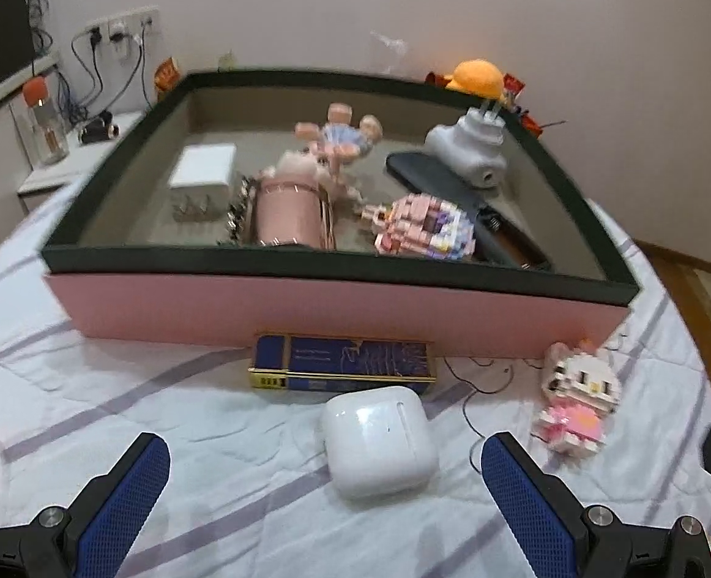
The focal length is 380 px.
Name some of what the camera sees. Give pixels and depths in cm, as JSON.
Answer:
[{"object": "pink dress", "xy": [574, 423], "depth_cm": 14.2}, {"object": "white charger", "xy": [201, 172], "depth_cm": 21.2}, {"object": "rose-gold cylinder", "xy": [292, 218], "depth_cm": 16.4}, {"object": "white earbud case", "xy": [377, 442], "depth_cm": 12.9}, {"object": "pale grey plug adapter", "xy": [469, 145], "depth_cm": 26.2}, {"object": "striped quilt", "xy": [209, 567], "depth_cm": 10.0}]

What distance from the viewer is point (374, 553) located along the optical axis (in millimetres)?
114

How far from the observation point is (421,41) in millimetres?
929

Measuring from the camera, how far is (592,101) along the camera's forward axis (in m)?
1.060

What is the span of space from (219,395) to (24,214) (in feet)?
3.505

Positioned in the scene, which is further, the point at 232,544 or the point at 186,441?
the point at 186,441

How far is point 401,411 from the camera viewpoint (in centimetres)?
13.9

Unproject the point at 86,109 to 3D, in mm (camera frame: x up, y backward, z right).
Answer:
(619, -899, -850)

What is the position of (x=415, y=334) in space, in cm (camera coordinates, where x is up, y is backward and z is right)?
(-1.9, -16.4, 2.7)

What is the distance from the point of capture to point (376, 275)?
0.453 feet

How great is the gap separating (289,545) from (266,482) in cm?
2.6

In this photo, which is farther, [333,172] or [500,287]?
[333,172]

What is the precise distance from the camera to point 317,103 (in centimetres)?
30.1

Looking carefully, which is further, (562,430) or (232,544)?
(562,430)

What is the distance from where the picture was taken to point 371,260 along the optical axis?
0.134 m

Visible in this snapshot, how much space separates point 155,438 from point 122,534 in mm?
32

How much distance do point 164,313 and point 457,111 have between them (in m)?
0.297

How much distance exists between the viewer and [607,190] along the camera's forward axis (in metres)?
1.368
